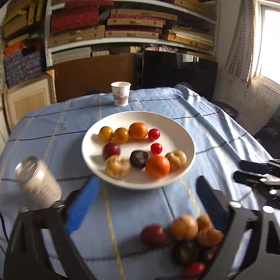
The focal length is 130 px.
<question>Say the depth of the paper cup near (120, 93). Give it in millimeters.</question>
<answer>About 465 mm from the camera.</answer>
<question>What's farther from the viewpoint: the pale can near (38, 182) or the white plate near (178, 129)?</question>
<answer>The white plate is further.</answer>
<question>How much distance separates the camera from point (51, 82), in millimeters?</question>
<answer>942 mm or so.</answer>
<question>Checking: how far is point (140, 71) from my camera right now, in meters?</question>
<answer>About 1.220 m from the camera.</answer>
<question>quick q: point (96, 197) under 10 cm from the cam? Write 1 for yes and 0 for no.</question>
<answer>0</answer>
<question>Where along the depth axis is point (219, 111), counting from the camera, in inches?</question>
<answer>19.2 in, roughly.</answer>
